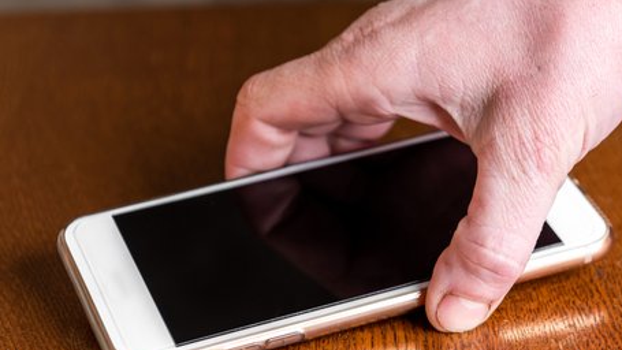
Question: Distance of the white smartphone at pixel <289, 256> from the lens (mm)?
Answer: 437 mm.

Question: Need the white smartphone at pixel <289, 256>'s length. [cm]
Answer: 13.0 cm.

